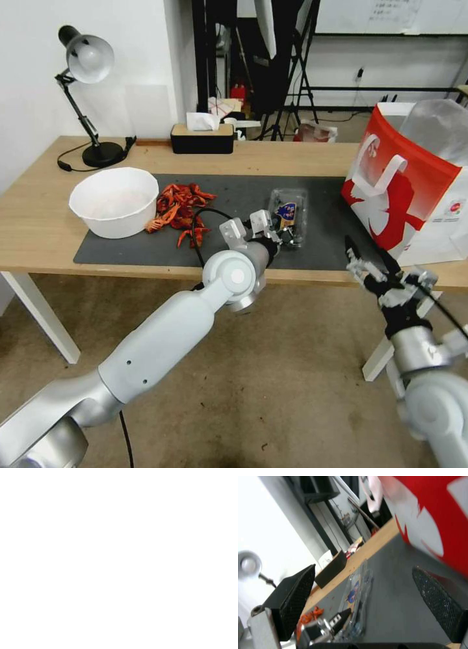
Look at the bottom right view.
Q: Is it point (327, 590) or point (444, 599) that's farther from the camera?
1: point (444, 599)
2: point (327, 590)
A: 2
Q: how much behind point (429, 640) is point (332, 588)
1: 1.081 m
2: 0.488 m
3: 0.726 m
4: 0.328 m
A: 2
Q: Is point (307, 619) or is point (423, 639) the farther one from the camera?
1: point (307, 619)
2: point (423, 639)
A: 1
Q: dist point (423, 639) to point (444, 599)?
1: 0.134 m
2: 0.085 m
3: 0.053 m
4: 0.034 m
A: 1
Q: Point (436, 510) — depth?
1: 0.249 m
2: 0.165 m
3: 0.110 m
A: 2
